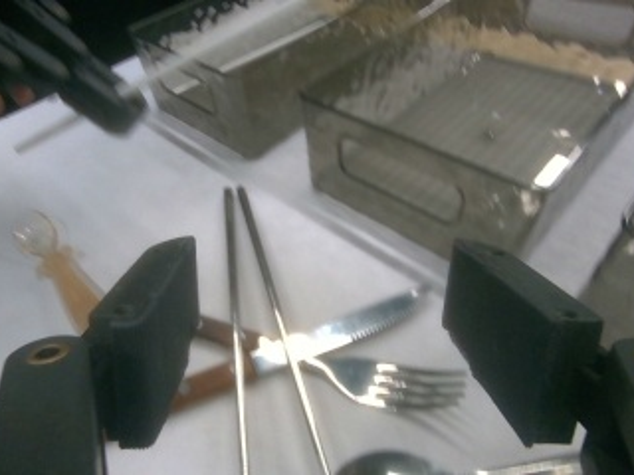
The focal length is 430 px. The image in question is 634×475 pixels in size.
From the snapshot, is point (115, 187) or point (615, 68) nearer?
point (115, 187)

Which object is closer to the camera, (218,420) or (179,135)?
(218,420)

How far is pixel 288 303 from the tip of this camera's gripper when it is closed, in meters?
0.149

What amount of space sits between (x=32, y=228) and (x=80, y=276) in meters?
0.078

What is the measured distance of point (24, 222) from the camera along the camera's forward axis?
1.032 feet

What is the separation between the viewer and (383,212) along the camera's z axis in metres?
0.283

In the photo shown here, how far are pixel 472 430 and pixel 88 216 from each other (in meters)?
0.292

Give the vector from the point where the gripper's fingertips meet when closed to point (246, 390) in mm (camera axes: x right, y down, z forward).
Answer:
(-37, 73, 109)

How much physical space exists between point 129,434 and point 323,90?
0.836ft

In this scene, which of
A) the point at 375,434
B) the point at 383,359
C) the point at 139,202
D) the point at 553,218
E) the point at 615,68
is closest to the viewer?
the point at 375,434

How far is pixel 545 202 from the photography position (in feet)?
0.696

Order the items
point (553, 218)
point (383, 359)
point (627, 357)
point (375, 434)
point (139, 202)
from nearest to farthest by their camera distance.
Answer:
point (627, 357) < point (375, 434) < point (383, 359) < point (553, 218) < point (139, 202)

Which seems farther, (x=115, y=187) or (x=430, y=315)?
(x=115, y=187)

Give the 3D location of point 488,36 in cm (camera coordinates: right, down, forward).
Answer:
(16.4, -19.4, 42.8)

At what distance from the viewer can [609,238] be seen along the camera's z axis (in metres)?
0.276

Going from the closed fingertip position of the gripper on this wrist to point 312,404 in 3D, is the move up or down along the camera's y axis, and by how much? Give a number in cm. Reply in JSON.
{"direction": "down", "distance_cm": 7.7}

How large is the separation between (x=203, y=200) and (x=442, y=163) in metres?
0.180

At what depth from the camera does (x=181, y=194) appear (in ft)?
1.077

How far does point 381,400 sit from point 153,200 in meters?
0.222

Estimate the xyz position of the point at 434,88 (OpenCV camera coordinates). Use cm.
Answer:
(10.6, -13.6, 40.0)

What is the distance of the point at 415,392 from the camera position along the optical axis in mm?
215

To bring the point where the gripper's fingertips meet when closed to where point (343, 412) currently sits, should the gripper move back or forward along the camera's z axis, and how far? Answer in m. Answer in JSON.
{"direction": "forward", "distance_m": 0.099}

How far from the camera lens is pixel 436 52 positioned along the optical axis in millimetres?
378

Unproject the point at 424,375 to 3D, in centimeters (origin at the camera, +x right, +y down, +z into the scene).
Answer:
(5.4, 6.9, 22.1)

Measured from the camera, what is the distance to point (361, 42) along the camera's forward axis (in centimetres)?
37.8

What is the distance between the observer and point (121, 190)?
1.102ft

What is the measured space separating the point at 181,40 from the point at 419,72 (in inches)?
8.91
